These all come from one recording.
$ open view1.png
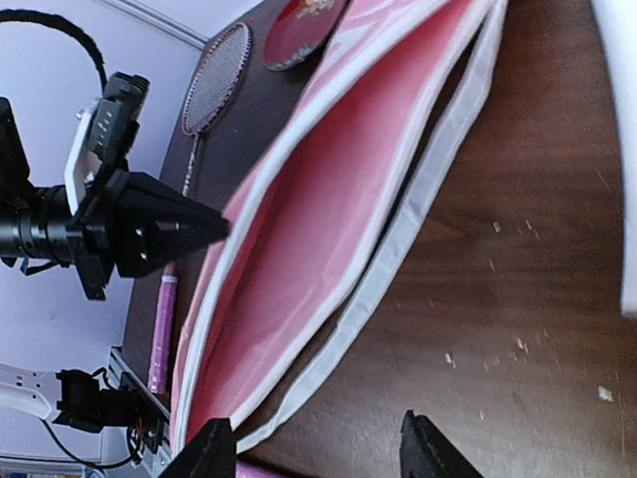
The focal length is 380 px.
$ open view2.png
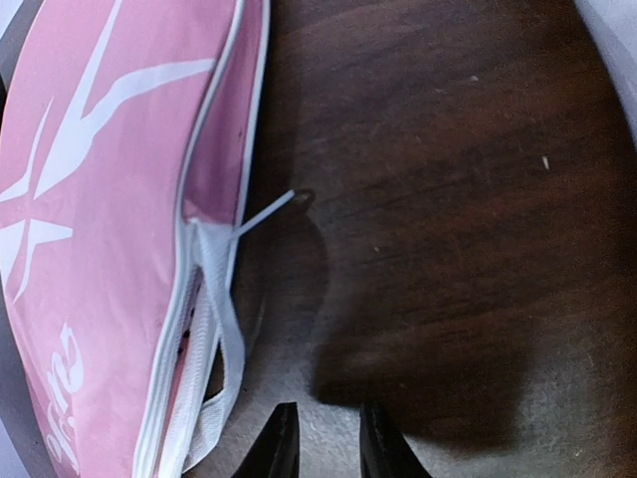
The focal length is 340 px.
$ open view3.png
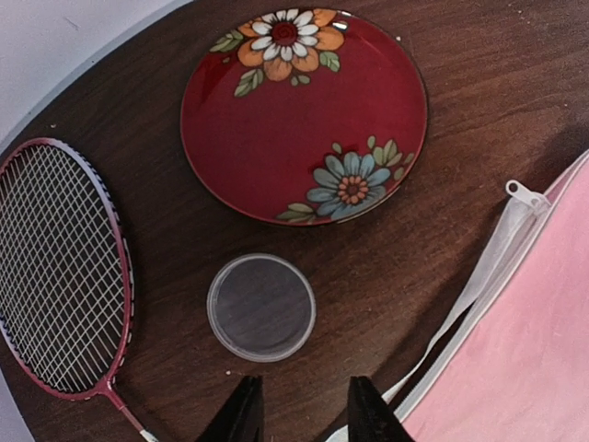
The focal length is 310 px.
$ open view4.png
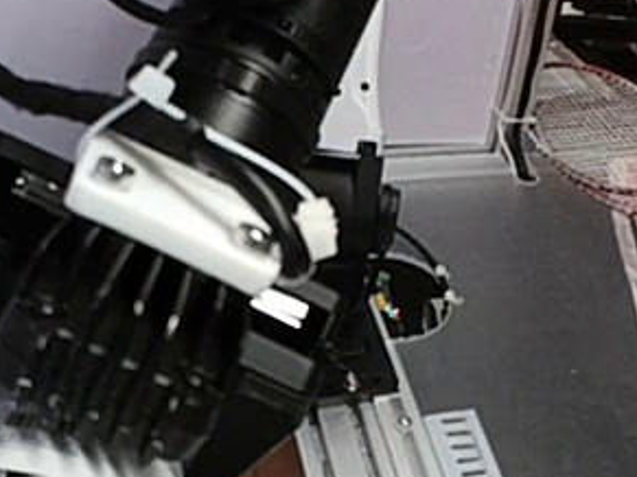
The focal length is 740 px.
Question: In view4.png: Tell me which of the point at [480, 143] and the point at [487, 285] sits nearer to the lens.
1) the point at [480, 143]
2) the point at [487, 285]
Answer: 2) the point at [487, 285]

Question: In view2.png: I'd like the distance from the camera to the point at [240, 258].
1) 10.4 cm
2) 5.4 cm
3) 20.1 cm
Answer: 1) 10.4 cm

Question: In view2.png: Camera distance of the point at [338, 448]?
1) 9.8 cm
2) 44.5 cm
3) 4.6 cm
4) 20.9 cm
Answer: 1) 9.8 cm

